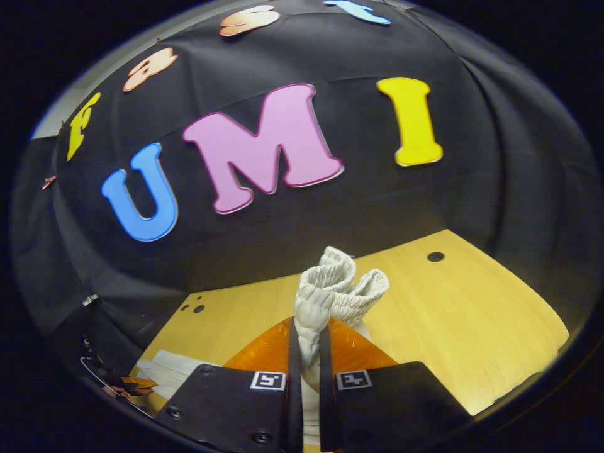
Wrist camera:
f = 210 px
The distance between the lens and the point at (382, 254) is 0.62 m.
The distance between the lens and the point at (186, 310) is 0.65 m.
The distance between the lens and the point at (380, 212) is 0.57 m.
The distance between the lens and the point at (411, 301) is 0.39 m.
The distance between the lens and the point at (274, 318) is 0.51 m.
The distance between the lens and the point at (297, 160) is 0.48 m.
